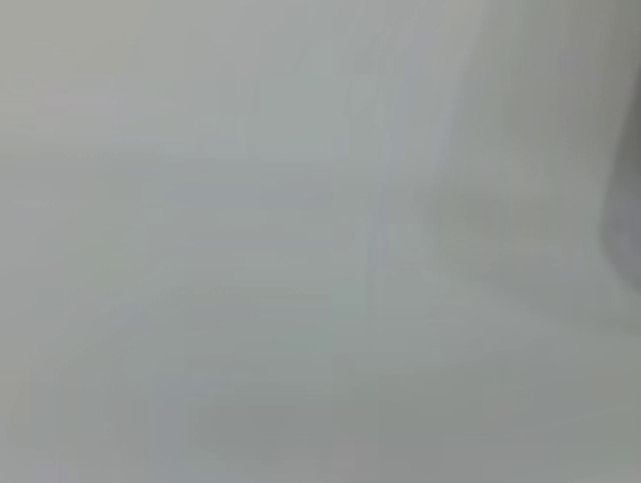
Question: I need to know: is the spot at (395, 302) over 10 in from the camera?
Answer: yes

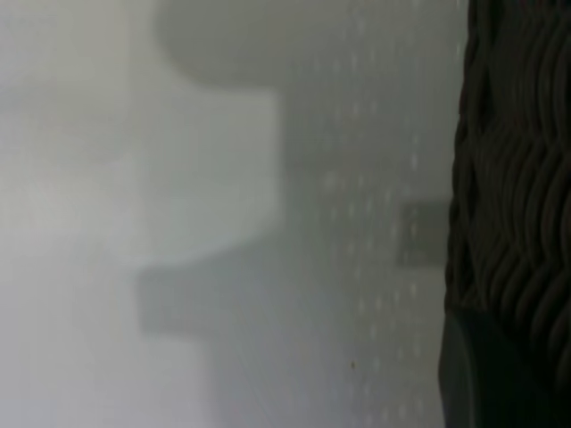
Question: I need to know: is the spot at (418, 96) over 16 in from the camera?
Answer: no

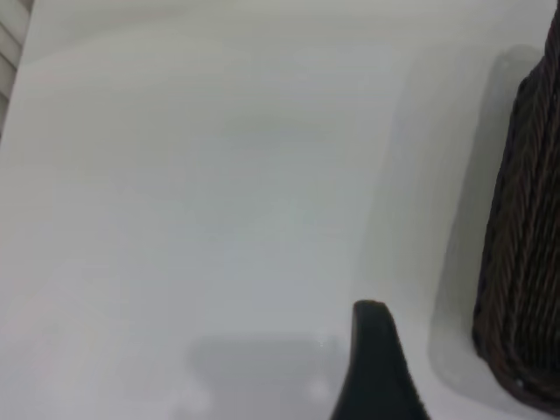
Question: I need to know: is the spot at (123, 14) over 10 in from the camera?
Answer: yes

